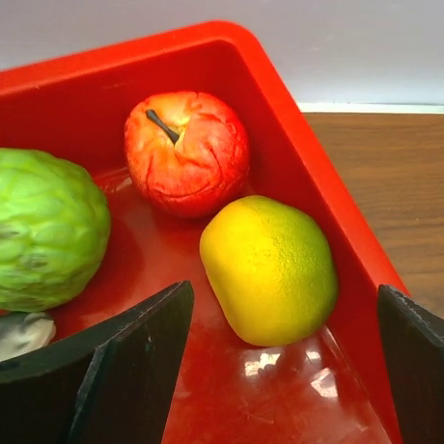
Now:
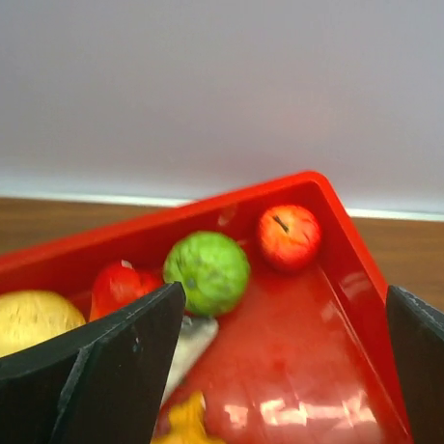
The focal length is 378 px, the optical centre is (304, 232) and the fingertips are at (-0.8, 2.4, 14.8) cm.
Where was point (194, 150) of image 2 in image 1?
out of view
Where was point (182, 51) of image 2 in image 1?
out of view
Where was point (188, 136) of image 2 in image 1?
out of view
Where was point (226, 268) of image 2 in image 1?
[32, 222]
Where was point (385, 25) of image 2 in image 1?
out of view
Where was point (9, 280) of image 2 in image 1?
out of view
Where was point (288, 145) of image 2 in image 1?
out of view
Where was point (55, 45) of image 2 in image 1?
out of view
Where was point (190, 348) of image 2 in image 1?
out of view
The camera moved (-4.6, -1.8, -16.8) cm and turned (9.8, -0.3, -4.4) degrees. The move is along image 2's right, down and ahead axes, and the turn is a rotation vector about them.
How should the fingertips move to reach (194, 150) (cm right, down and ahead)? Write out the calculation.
Same point in image 1: out of view, so can't triangulate
Depth ≈ 37.2 cm
Right of the camera ≈ -10.9 cm
Down from the camera ≈ -8.2 cm
Offset = (right, down, depth) − fingertips = (-10.9, -8.2, 37.2) − (-0.8, 2.4, 14.8) = (-10.1, -10.6, 22.4) cm
Between the fingers? no
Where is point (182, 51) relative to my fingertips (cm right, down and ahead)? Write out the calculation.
Same point in image 1: out of view, so can't triangulate
Depth ≈ 27.6 cm
Right of the camera ≈ -9.0 cm
Down from the camera ≈ -13.4 cm
Offset = (right, down, depth) − fingertips = (-9.0, -13.4, 27.6) − (-0.8, 2.4, 14.8) = (-8.2, -15.8, 12.8) cm
Between the fingers? no
